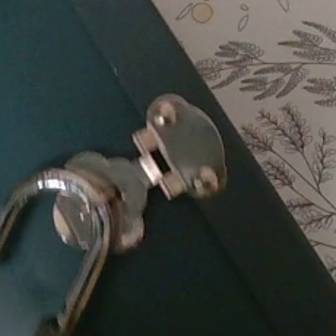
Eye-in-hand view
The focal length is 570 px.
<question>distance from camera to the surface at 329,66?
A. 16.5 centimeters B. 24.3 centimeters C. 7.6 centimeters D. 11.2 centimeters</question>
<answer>B.</answer>
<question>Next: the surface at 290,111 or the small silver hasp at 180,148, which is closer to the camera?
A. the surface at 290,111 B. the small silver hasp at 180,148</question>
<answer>B.</answer>
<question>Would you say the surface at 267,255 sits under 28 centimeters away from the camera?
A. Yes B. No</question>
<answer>A.</answer>
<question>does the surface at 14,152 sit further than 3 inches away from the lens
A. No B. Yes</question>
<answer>B.</answer>
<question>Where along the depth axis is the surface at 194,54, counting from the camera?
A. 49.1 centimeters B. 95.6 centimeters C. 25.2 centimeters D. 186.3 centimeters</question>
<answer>C.</answer>
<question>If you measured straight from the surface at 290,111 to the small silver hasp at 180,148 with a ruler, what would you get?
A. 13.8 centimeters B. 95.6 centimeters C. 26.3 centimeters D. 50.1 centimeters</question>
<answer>A.</answer>
